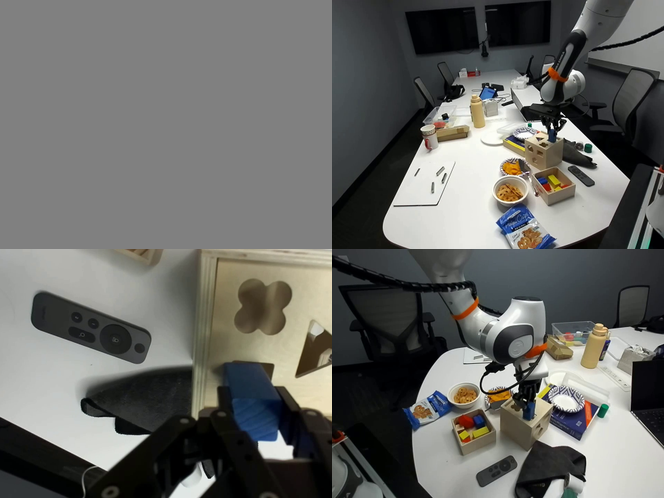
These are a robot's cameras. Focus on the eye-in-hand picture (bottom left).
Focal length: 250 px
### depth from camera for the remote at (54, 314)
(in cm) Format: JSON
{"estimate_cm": 30.2}

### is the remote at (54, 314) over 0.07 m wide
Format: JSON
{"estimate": false}

